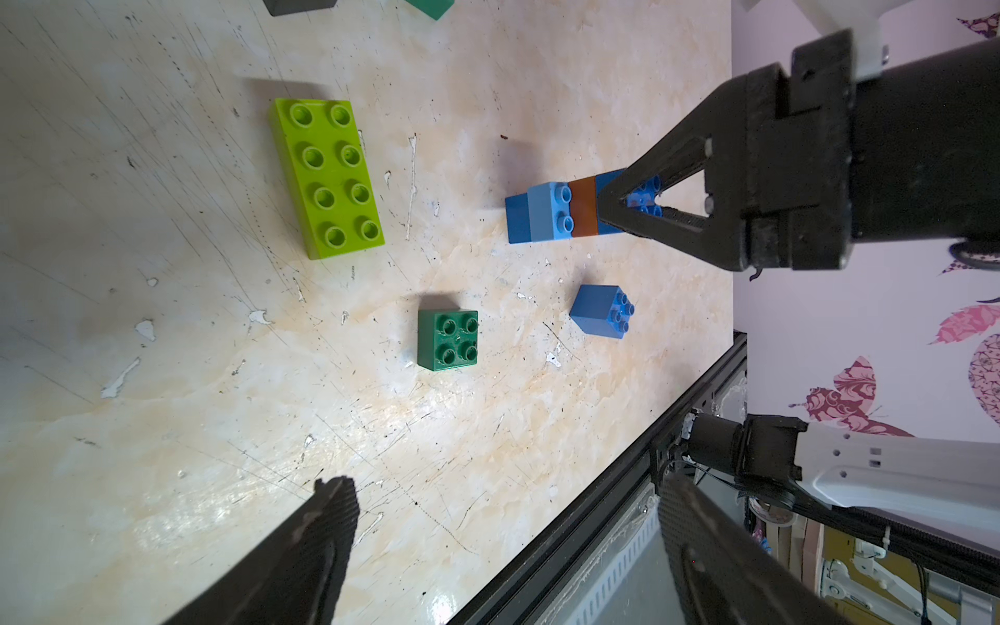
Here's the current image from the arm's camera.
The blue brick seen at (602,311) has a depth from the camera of 291 mm.
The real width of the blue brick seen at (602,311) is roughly 51 mm.
